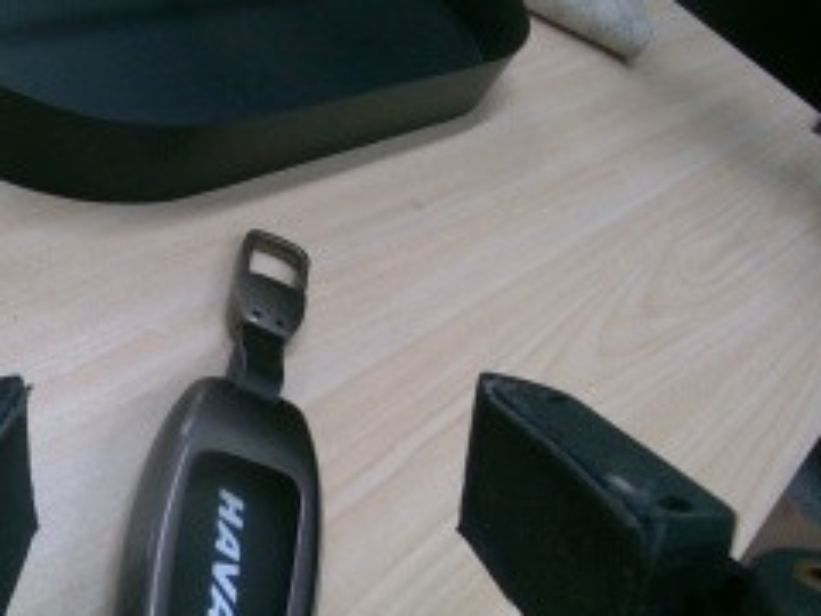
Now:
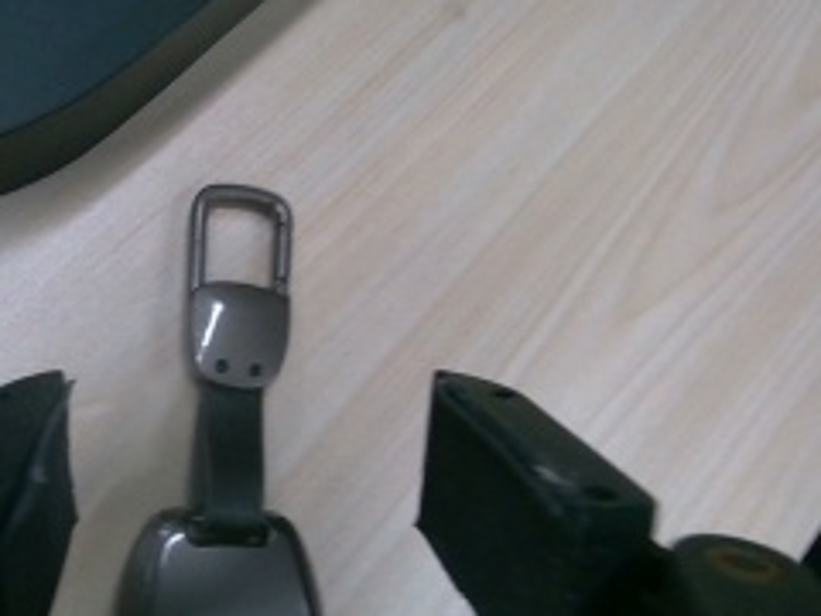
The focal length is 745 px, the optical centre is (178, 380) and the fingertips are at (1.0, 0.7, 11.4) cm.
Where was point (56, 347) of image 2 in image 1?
[138, 289]
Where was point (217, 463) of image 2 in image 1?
[250, 365]
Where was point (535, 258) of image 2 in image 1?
[476, 342]
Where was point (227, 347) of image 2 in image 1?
[262, 306]
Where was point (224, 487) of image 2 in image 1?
[254, 377]
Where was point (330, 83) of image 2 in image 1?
[335, 213]
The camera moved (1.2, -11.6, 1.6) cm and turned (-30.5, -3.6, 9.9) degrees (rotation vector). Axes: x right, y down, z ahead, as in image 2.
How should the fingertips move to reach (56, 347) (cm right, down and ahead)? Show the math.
In image 1: (138, 289)
Lens distortion: small
With the camera's turn undone = (138, 289) rotated by (30.5, 3.6, -9.9) degrees = (122, -181)
Disparity in y = -181 − 347 = -528 px
Pixels from centre = -181 − 380 = -561 px
Depth = (focal length × move down − pixels from centre × move ahead) / disparity = (745 × (-11.6) − (-561) × 1.6) / (-528) = (-8642 − (-897.6)) / (-528) = -7744.4 / (-528) = 14.7 cm
Right of the camera = (x − centre x) × depth / focal length = (56 − 178) × 14.7 / 745 = -2.4 cm
Down from the camera = (y − centre y) × depth / focal length = (347 − 380) × 14.7 / 745 = -0.7 cm
Offset = (right, down, depth) − fingertips = (-2.4, -0.7, 14.7) − (1.0, 0.7, 11.4) = (-3.4, -1.4, 3.3) cm
Between the fingers? no
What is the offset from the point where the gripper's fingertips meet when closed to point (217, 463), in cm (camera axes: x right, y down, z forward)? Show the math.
In image 1: (250, 365)
Lens distortion: small
With the camera's turn undone = (250, 365) rotated by (30.5, 3.6, -9.9) degrees = (272, -100)
Disparity in y = -100 − 463 = -563 px
Pixels from centre = -100 − 380 = -480 px
Depth = (focal length × move down − pixels from centre × move ahead) / disparity = (745 × (-11.6) − (-480) × 1.6) / (-563) = (-8642 − (-768)) / (-563) = -7874 / (-563) = 14.0 cm
Right of the camera = (x − centre x) × depth / focal length = (217 − 178) × 14.0 / 745 = 0.7 cm
Down from the camera = (y − centre y) × depth / focal length = (463 − 380) × 14.0 / 745 = 1.6 cm
Offset = (right, down, depth) − fingertips = (0.7, 1.6, 14.0) − (1.0, 0.7, 11.4) = (-0.3, 0.9, 2.6) cm
Between the fingers? no
